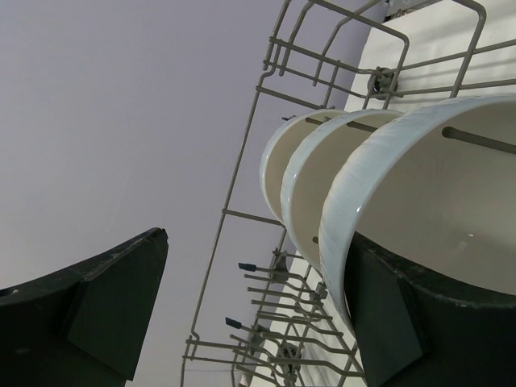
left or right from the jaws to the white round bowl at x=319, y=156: right
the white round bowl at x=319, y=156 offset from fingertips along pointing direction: 6 centimeters
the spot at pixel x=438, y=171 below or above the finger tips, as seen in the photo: above
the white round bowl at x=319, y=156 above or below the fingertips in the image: above
